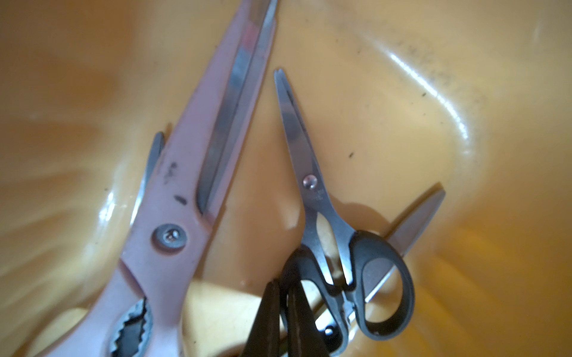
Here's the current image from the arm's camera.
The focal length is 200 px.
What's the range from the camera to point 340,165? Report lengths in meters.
Roughly 0.084 m.

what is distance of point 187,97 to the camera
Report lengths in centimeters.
About 7.2 cm.

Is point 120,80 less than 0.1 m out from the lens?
Yes.

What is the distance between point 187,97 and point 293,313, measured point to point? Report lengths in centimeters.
Close to 8.3 cm.

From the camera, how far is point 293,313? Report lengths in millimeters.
Roughly 73 mm from the viewpoint.

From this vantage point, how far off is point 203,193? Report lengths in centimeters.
7.2 cm from the camera.

